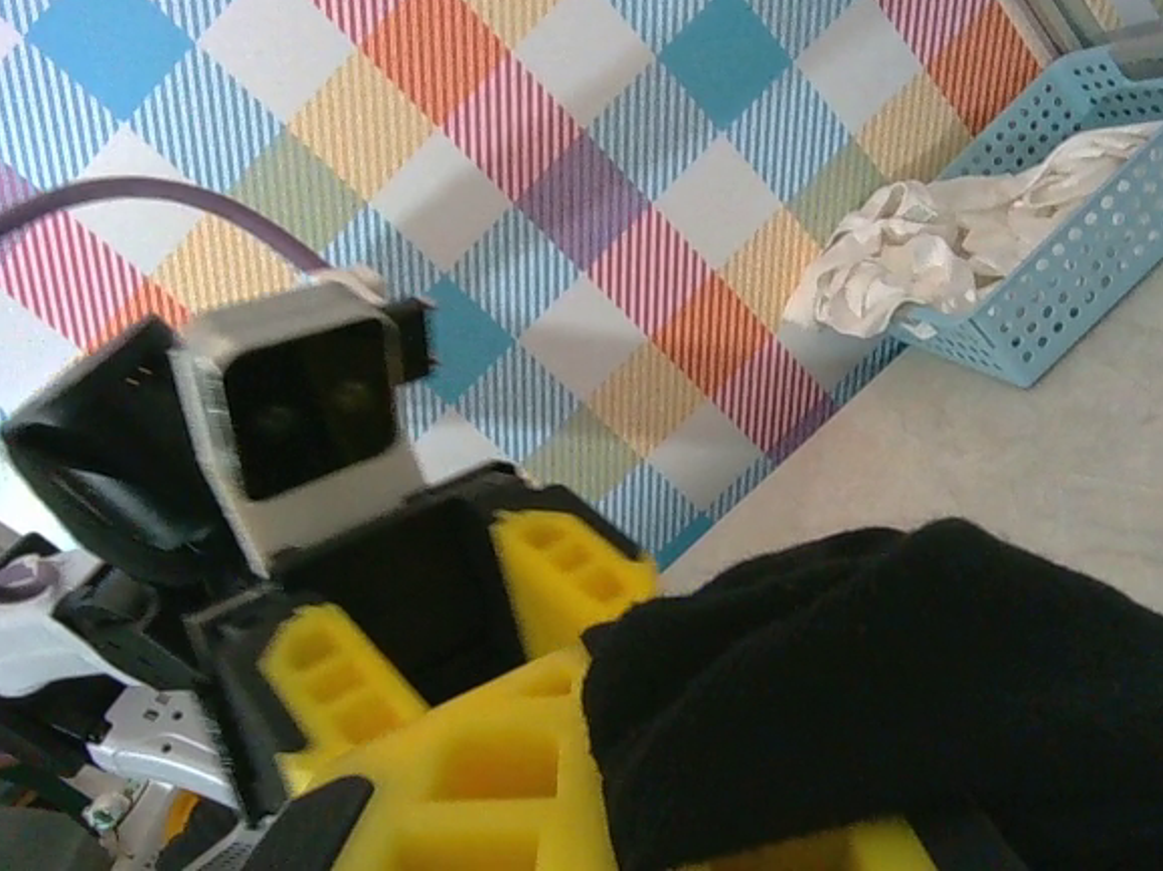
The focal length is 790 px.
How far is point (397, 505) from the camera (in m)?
0.217
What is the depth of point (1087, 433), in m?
0.503
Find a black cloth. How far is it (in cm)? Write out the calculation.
Location: (858, 674)
Endpoints: (925, 528), (925, 809)
Span in pixels = 809 - 528 = 281 px
True span: about 2.3 cm
Distance from the camera = focal length * true span / span in pixels = 790 * 2.3 / 281 = 6.5 cm
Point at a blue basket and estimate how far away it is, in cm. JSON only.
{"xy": [1077, 91], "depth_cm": 70.1}
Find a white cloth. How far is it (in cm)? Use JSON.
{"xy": [934, 246], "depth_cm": 62.0}
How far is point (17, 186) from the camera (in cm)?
62.5
